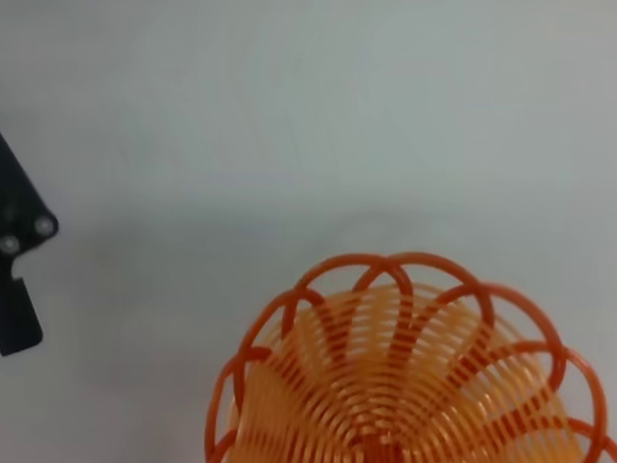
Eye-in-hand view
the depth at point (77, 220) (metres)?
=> About 0.304 metres
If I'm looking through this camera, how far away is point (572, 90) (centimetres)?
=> About 35.9 centimetres
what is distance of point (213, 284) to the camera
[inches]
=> About 11.8 inches
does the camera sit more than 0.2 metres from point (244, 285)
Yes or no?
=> Yes
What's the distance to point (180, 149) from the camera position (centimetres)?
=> About 32.3 centimetres
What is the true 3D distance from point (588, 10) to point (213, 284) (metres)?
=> About 0.204 metres
